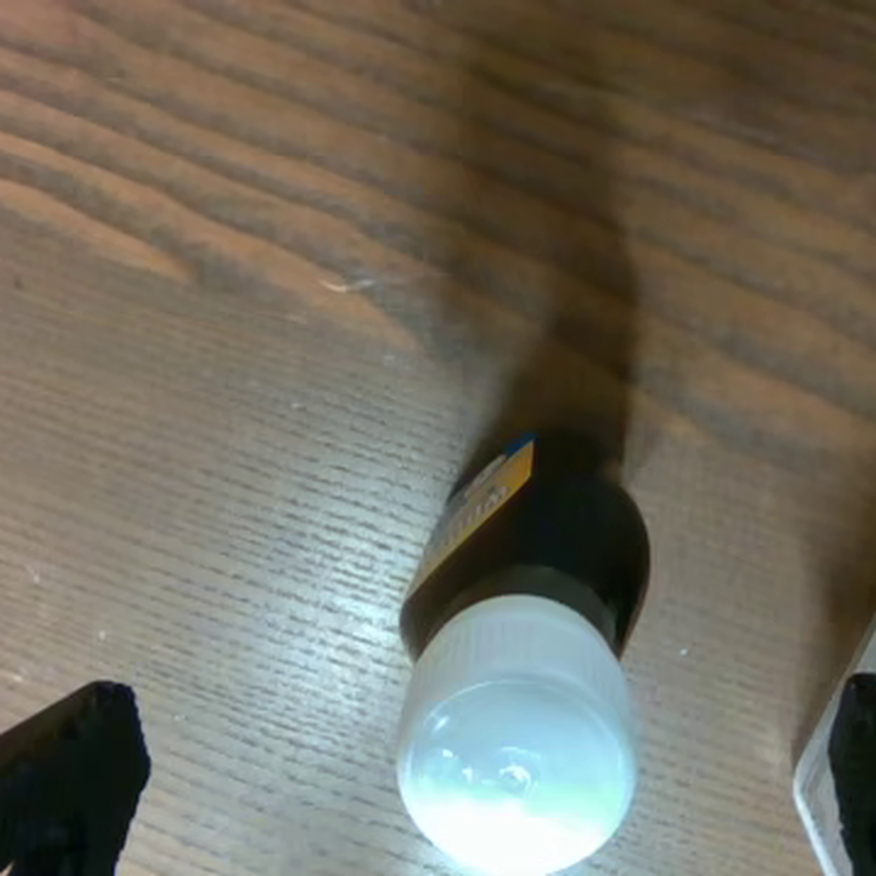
Q: What translation, sideways and vertical only, points the jaws at the small bottle? Answer in mm.
A: right: 10 / up: 4
Q: Tool tip moves 50 millimeters along its heading. Still short of the small bottle afterwards?
A: no
